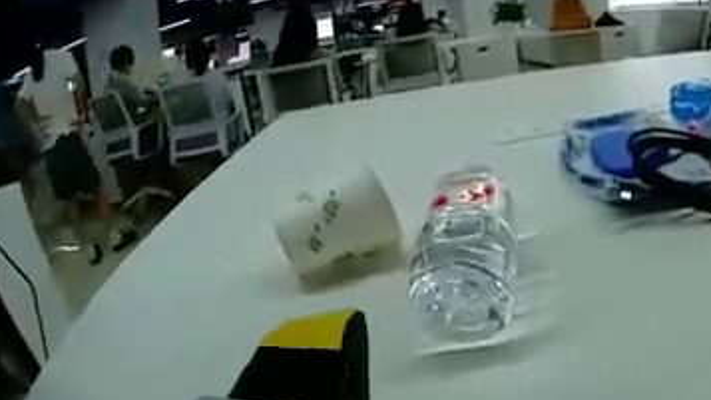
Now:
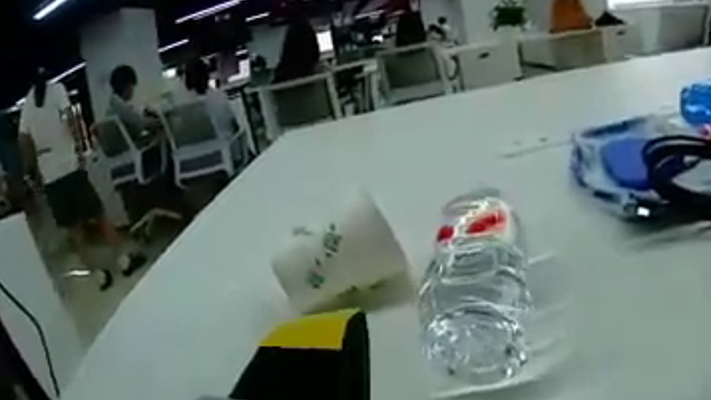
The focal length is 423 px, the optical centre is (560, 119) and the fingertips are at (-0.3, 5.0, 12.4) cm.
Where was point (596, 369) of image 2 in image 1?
[575, 333]
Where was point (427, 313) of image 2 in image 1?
[418, 273]
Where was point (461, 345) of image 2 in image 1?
[447, 301]
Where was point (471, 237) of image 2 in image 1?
[463, 206]
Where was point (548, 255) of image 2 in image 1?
[536, 232]
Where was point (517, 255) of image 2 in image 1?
[506, 228]
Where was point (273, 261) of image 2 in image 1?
[276, 225]
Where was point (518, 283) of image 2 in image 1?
[506, 251]
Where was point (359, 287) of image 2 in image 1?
[354, 254]
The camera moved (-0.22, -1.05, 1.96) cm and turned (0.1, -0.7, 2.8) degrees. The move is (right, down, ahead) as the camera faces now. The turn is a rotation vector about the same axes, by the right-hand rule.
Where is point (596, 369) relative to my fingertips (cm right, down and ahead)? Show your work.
In image 1: (575, 333)
Lens distortion: too large to triangulate
Depth ≈ 18.2 cm
Right of the camera ≈ 1.8 cm
Down from the camera ≈ 12.4 cm
From the fingertips = (right, down, depth) - fingertips = (1.8, 12.4, 18.2) - (-0.3, 5.0, 12.4) = (2.1, 7.4, 5.8) cm
Between the fingers? no
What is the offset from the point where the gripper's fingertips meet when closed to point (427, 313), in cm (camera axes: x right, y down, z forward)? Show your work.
In image 1: (418, 273)
Lens distortion: too large to triangulate
Depth ≈ 18.2 cm
Right of the camera ≈ -6.5 cm
Down from the camera ≈ 9.4 cm
From the fingertips = (right, down, depth) - fingertips = (-6.5, 9.4, 18.2) - (-0.3, 5.0, 12.4) = (-6.2, 4.4, 5.8) cm
Between the fingers? no
